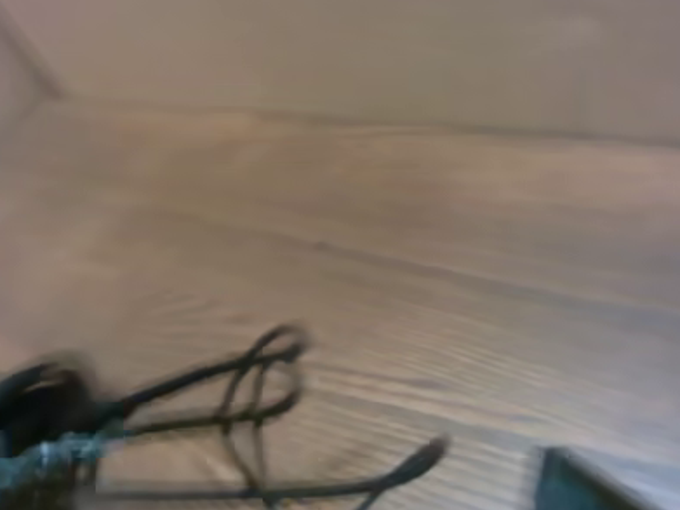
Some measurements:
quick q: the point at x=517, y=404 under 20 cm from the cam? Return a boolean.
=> false
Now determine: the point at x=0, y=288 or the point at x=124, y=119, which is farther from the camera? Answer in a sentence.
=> That's the point at x=124, y=119.
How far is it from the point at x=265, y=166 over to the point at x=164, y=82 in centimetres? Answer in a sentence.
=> It comes to 23.7 cm.
